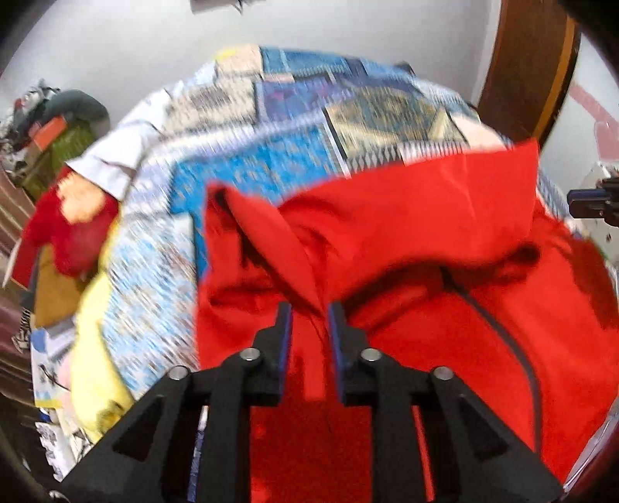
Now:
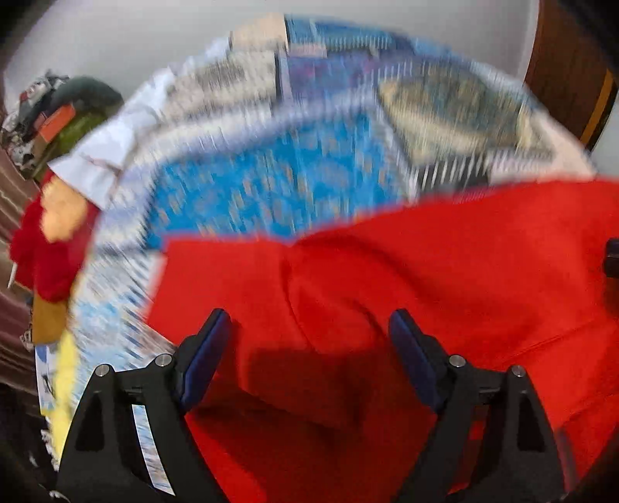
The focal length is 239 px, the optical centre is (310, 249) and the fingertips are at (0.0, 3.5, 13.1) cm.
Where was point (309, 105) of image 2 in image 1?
[279, 123]
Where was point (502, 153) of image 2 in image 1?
[413, 144]
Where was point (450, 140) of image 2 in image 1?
[374, 138]
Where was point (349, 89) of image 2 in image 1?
[306, 112]
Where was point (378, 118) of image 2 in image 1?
[326, 129]
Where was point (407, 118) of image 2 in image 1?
[345, 127]
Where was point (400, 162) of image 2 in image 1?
[339, 155]
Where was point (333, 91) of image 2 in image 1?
[295, 114]
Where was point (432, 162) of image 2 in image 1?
[362, 154]
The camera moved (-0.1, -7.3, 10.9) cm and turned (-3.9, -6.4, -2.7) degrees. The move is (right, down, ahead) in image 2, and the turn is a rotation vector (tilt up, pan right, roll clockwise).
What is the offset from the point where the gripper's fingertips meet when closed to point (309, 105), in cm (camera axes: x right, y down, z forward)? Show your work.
Same point in image 1: (279, 123)
Lens distortion: too large to triangulate
Estimated depth ≈ 24.0 cm
Right of the camera ≈ 0.0 cm
Down from the camera ≈ -16.6 cm
From the fingertips = (right, down, depth) - fingertips = (0.0, -16.6, 24.0) - (0.0, 3.5, 13.1) = (0.0, -20.1, 10.9) cm
Between the fingers? no
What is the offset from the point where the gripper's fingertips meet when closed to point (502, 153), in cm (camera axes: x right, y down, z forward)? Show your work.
Same point in image 1: (413, 144)
Lens distortion: too large to triangulate
Estimated depth ≈ 17.1 cm
Right of the camera ≈ 19.9 cm
Down from the camera ≈ -9.9 cm
From the fingertips = (right, down, depth) - fingertips = (19.9, -9.9, 17.1) - (0.0, 3.5, 13.1) = (19.9, -13.4, 4.0) cm
Between the fingers? no
